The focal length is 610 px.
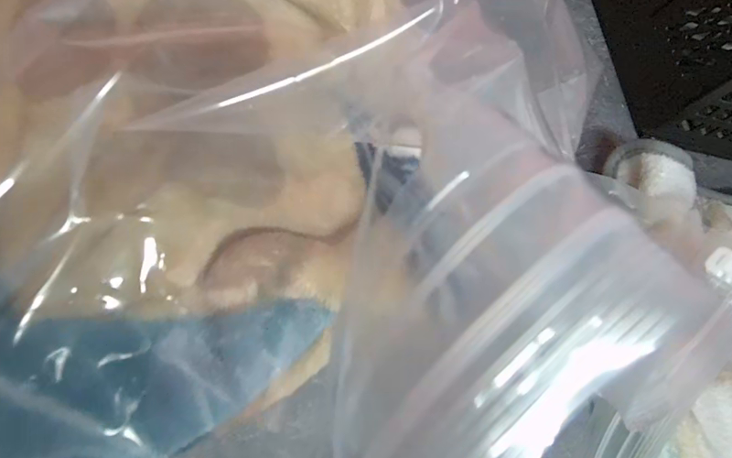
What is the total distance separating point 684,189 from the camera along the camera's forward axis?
1.416 ft

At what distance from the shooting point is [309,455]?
11.57 inches

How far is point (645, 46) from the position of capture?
521 millimetres

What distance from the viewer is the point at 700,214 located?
0.468m

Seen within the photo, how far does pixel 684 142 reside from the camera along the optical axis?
0.540m

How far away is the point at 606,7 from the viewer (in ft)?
1.836
